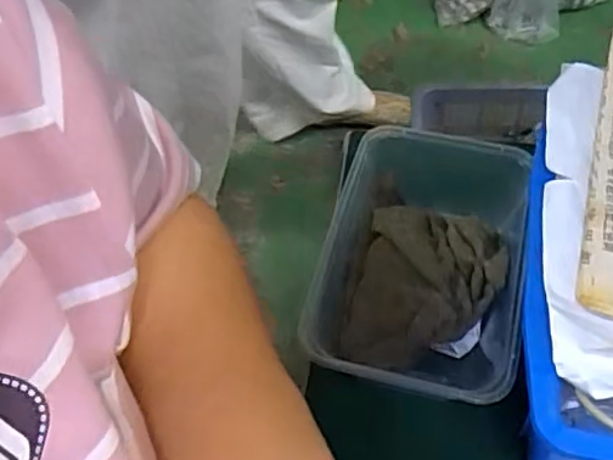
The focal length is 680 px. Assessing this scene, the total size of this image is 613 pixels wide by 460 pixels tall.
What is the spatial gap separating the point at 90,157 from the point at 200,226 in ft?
0.352

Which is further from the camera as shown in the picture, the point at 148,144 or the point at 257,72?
the point at 257,72

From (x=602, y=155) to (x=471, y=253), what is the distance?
3.47 inches

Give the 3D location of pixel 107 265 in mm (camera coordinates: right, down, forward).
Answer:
(-65, 12, 233)

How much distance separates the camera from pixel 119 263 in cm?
23.4

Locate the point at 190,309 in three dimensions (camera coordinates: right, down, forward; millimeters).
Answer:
(-48, 33, 295)

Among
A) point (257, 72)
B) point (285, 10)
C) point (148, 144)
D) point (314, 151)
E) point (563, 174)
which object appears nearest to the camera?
point (148, 144)

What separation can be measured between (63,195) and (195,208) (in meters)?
0.114

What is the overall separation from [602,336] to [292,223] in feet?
3.751

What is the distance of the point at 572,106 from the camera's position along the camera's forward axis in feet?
1.213

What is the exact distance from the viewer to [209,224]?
0.326m

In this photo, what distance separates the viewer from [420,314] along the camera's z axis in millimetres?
351

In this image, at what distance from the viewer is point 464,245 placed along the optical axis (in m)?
0.385

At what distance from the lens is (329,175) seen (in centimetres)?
146.0

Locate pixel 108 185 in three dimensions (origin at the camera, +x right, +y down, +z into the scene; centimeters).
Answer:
(-6.3, -1.4, 22.3)

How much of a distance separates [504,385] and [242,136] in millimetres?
1206

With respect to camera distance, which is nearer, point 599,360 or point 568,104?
point 599,360

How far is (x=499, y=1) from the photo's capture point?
5.480 feet

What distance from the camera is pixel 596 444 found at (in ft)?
0.918

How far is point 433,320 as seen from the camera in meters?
0.346

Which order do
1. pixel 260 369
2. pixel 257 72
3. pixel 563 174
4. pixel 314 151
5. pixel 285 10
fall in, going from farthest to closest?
pixel 314 151 → pixel 257 72 → pixel 285 10 → pixel 563 174 → pixel 260 369

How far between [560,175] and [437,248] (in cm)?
8.1
